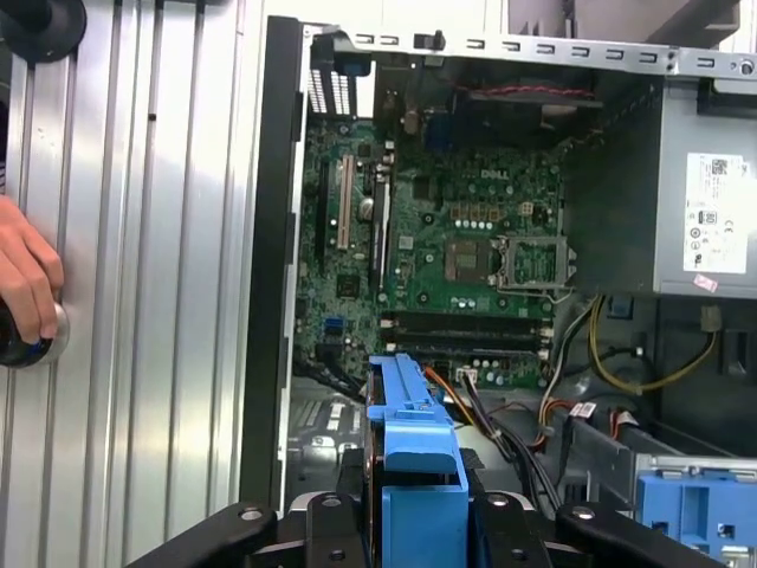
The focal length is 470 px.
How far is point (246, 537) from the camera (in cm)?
10.1
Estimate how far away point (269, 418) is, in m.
0.29
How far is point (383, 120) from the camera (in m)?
0.44
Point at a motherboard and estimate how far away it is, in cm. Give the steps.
Pixel: (434, 253)
Endpoints: (424, 363), (443, 151)
Apparent size = √((443 - 424)² + (363 - 151)²) = 213 px
Physical size ≈ 20.2 cm
Distance = focal length × physical size / apparent size = 470 × 20.2 / 213 = 44.6 cm
